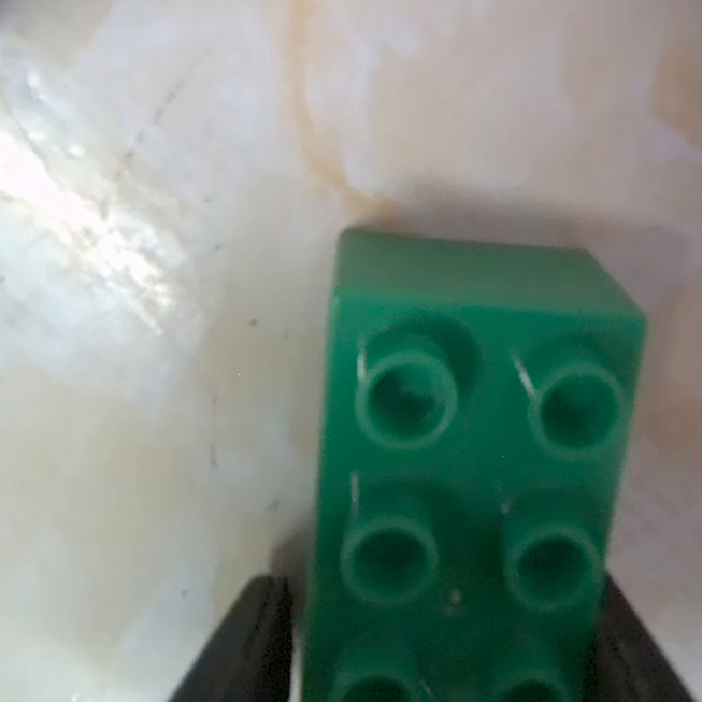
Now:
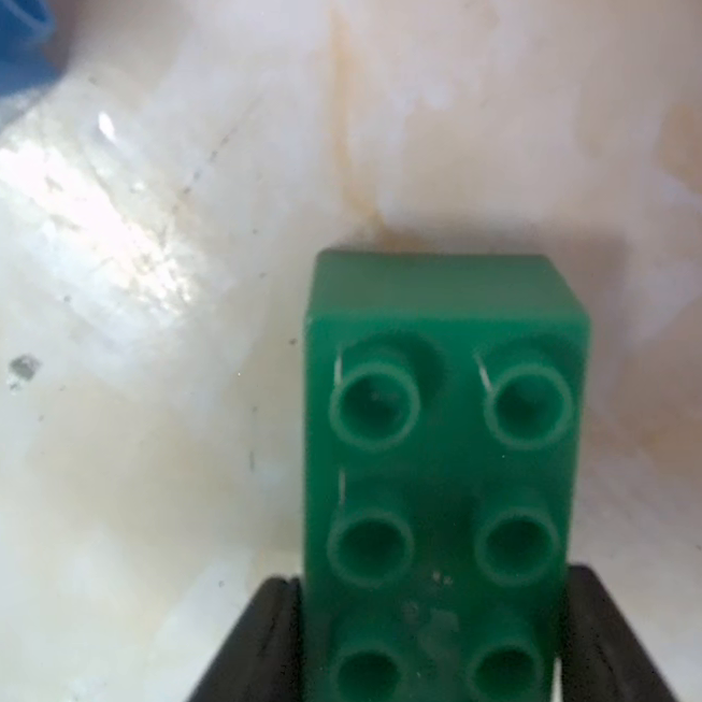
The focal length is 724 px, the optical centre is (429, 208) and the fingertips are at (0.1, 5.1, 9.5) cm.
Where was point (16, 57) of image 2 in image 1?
out of view
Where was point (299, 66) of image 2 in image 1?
[250, 11]
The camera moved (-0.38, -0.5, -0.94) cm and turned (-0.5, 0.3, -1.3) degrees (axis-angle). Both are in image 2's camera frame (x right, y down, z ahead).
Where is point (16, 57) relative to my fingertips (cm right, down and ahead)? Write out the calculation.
Match in image 1: out of view, so can't triangulate
Depth by eye ≈ 7.9 cm
Right of the camera = (x - centre x) * depth / focal length = (16 - 429) * 7.9 / 724 = -4.5 cm
Down from the camera = (y - centre y) * depth / focal length = (57 - 208) * 7.9 / 724 = -1.6 cm
From the fingertips = (right, down, depth) - fingertips = (-4.5, -1.6, 7.9) - (0.1, 5.1, 9.5) = (-4.6, -6.7, -1.6) cm
Would closing now pinch that exact spot? no
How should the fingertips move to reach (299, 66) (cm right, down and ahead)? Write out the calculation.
Match in image 1: (250, 11)
Lens distortion: small
With the camera's turn undone = (250, 11) rotated by (0.5, -0.3, 1.3) degrees = (250, 0)
Disparity in y = 0 - 66 = -66 px
Pixels from centre = 0 - 208 = -208 px
Depth = (focal length * move down - pixels from centre * move ahead) / disparity = (724 * (-0.5) - (-208) * (-0.94)) / (-66) = (-362 - 195.52) / (-66) = -557.52 / (-66) = 8.4 cm
Right of the camera ≈ -1.5 cm
Down from the camera ≈ -1.5 cm
From the fingertips = (right, down, depth) - fingertips = (-1.5, -1.5, 8.4) - (0.1, 5.1, 9.5) = (-1.6, -6.6, -1.1) cm
Would closing now pinch that exact spot? no
